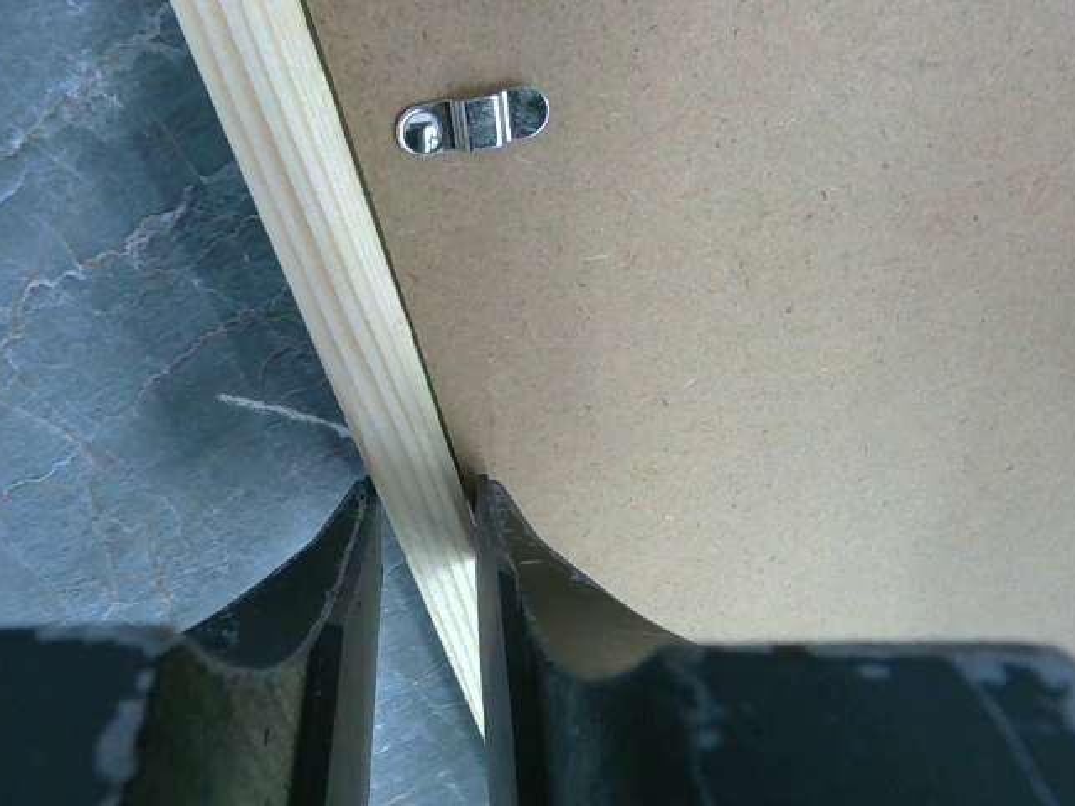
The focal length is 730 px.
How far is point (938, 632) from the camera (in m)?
0.234
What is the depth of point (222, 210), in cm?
12.0
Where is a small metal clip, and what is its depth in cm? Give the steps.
Pixel: (474, 125)
Endpoints: (396, 135), (549, 110)
Size in pixels = sqrt((549 - 396)**2 + (135 - 110)**2) = 155 px
Physical size ~ 2.5 cm
Depth = focal length * physical size / size in pixels = 730 * 2.5 / 155 = 11.8 cm
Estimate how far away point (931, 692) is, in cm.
3.2
